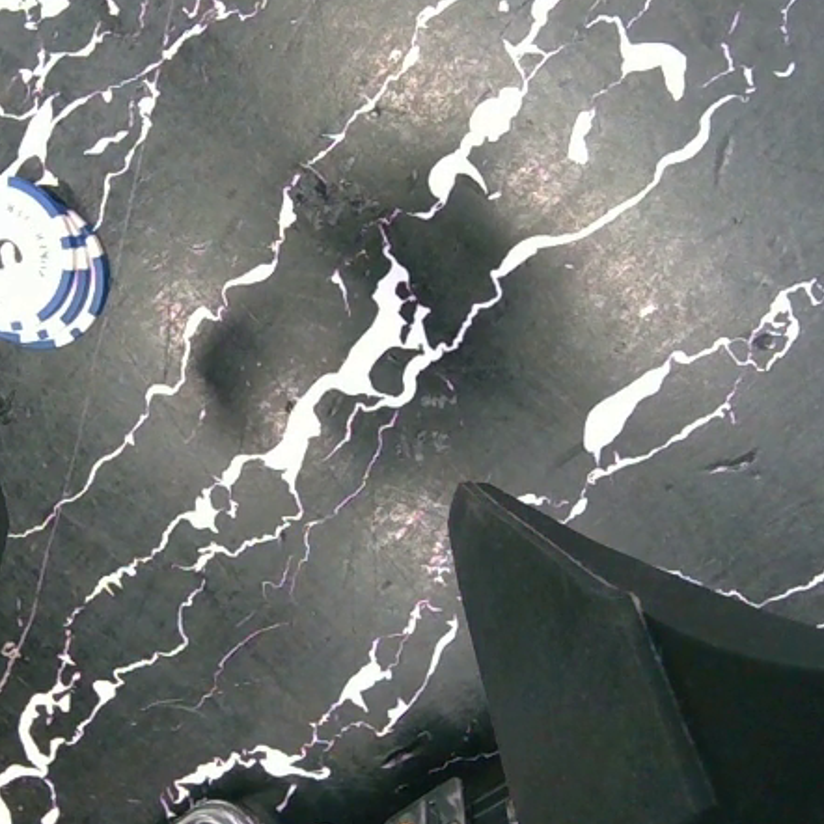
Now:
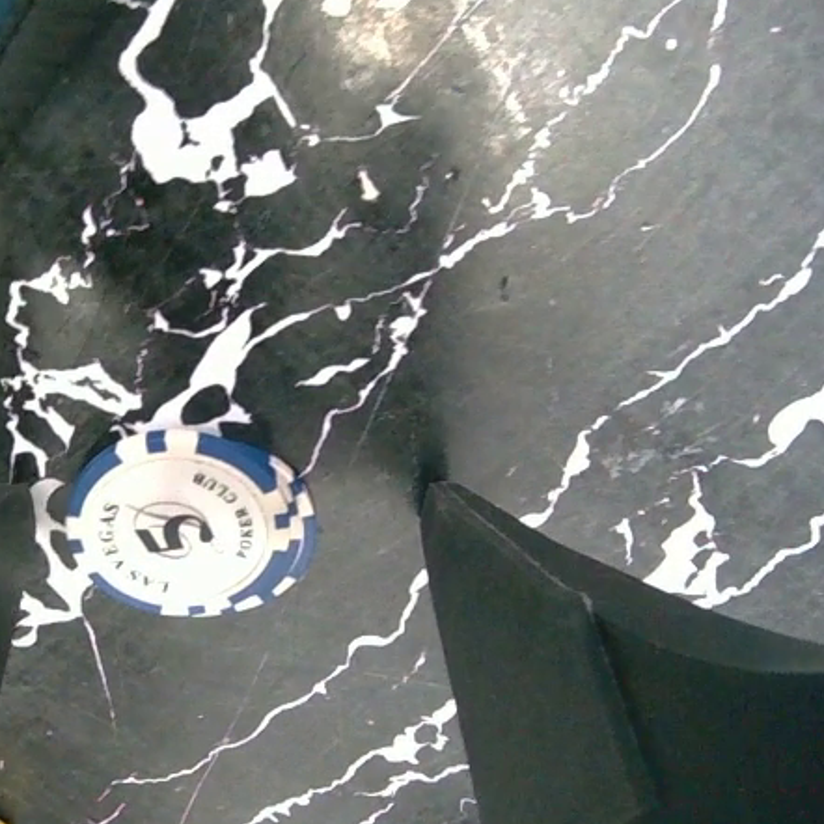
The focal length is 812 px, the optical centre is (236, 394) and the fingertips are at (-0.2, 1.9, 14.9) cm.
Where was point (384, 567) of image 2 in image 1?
[162, 314]
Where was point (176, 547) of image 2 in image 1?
[0, 267]
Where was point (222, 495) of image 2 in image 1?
[26, 221]
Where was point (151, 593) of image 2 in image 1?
out of view
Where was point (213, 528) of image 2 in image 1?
[22, 250]
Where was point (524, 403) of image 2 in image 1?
[239, 164]
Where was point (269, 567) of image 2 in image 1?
[61, 286]
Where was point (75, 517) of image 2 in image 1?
out of view
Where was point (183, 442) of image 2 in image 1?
out of view
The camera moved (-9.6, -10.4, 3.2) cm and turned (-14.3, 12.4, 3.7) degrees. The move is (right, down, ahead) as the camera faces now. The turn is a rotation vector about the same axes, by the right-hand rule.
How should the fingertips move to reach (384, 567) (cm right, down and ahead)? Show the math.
In image 1: (162, 314)
Lens distortion: small
With the camera's turn undone = (162, 314) rotated by (14.3, -12.4, -3.7) degrees = (-45, 102)
Disparity in y = 102 - 567 = -465 px
Pixels from centre = 102 - 394 = -292 px
Depth = (focal length · move down - pixels from centre · move ahead) / disparity = (812 · (-10.4) - (-292) · 3.2) / (-465) = (-8444.8 - (-934.4)) / (-465) = -7510.4 / (-465) = 16.2 cm
Right of the camera = (x - centre x) · depth / focal length = (384 - 236) · 16.2 / 812 = 3.0 cm
Down from the camera = (y - centre y) · depth / focal length = (567 - 394) · 16.2 / 812 = 3.5 cm
Offset = (right, down, depth) - fingertips = (3.0, 3.5, 16.2) - (-0.2, 1.9, 14.9) = (3.2, 1.6, 1.3) cm
Is that point where the fingertips would close? no
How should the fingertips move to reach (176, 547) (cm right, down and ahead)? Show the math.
In image 1: (0, 267)
Lens distortion: small
With the camera's turn undone = (0, 267) rotated by (14.3, -12.4, -3.7) degrees = (-252, 46)
Disparity in y = 46 - 547 = -501 px
Pixels from centre = 46 - 394 = -348 px
Depth = (focal length · move down - pixels from centre · move ahead) / disparity = (812 · (-10.4) - (-348) · 3.2) / (-501) = (-8444.8 - (-1113.6)) / (-501) = -7331.2 / (-501) = 14.6 cm
Right of the camera = (x - centre x) · depth / focal length = (176 - 236) · 14.6 / 812 = -1.1 cm
Down from the camera = (y - centre y) · depth / focal length = (547 - 394) · 14.6 / 812 = 2.8 cm
Offset = (right, down, depth) - fingertips = (-1.1, 2.8, 14.6) - (-0.2, 1.9, 14.9) = (-0.9, 0.9, -0.3) cm
Is that point where the fingertips would close? yes
